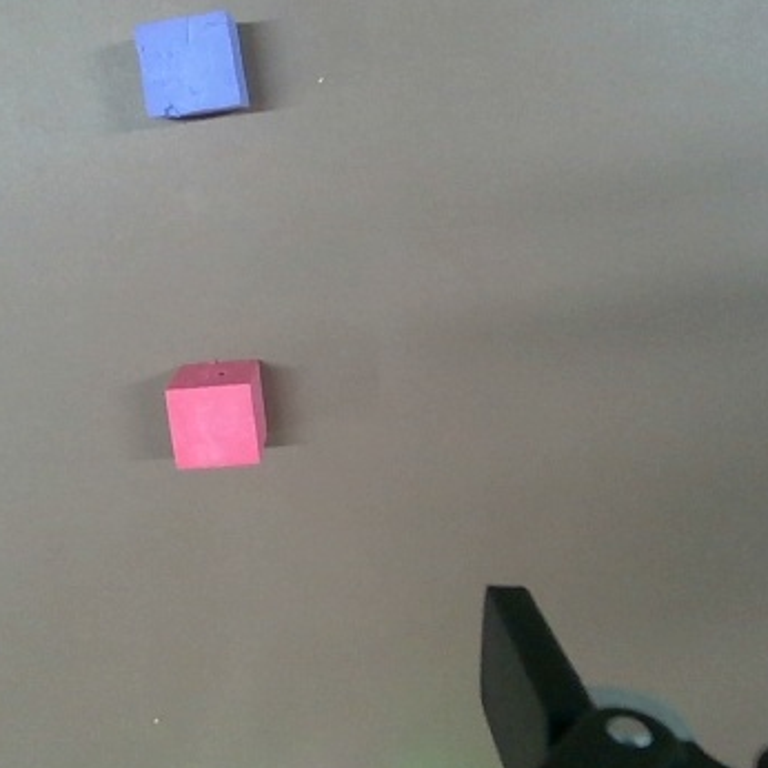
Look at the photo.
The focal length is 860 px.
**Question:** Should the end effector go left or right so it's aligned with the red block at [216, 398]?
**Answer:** left

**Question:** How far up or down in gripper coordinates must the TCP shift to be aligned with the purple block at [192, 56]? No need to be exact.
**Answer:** up 19 cm

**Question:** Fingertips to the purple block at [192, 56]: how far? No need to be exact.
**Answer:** 45 cm

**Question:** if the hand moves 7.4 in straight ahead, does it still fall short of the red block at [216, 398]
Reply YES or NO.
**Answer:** YES

